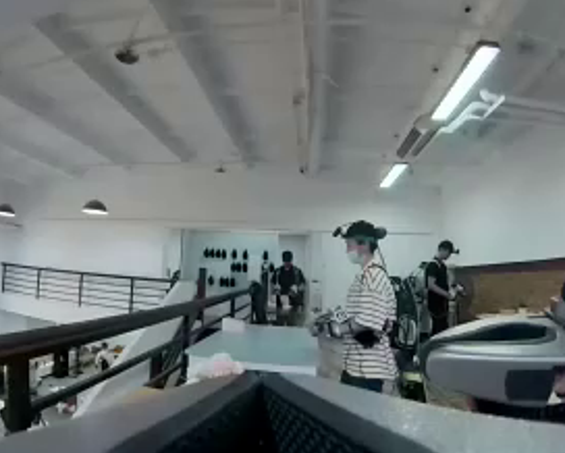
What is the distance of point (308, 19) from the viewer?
2.44 metres

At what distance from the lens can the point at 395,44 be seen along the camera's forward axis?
111.33 inches

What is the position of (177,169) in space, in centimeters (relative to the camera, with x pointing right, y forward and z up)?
(-226.2, 646.5, 124.7)

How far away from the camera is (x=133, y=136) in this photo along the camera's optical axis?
545.3cm

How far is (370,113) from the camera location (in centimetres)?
425.5

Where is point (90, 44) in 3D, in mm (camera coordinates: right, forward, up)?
(-2218, 2953, 2154)

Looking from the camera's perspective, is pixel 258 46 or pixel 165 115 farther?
pixel 165 115

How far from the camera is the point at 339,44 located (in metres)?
2.93

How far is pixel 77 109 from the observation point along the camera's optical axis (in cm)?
435.4

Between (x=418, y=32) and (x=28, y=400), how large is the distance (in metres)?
3.66

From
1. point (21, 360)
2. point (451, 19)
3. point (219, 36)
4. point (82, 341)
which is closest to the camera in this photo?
point (21, 360)

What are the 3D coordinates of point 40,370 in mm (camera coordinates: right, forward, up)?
(-7534, 7722, -4665)

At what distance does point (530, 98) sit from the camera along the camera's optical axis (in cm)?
242.6

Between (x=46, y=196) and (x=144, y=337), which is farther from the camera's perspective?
(x=46, y=196)

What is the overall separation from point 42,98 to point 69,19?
2.08 metres

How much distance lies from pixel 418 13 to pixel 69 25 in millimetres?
3558

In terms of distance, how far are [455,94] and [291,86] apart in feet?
6.82

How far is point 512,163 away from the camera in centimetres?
407.3

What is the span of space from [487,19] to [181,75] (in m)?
3.49

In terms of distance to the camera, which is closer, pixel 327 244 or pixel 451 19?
pixel 451 19

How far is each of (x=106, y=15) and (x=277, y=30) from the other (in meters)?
1.79

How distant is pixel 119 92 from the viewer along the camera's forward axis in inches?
155.26

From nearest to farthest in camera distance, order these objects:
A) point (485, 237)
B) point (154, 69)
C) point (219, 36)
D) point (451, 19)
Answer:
point (451, 19) → point (219, 36) → point (154, 69) → point (485, 237)
